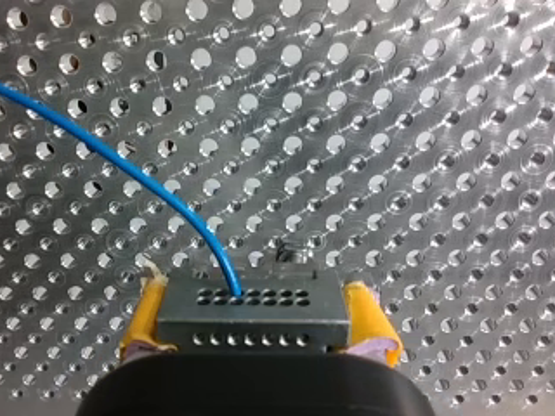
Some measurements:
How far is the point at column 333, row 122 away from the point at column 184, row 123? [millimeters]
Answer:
70 millimeters
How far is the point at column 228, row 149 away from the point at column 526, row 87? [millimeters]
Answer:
133 millimeters
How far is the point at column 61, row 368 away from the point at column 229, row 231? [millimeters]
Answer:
136 millimeters
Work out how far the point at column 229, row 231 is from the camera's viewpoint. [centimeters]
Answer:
26.3 centimeters
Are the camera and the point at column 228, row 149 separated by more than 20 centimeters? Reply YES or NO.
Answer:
YES
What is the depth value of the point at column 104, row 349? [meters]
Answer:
0.293 meters
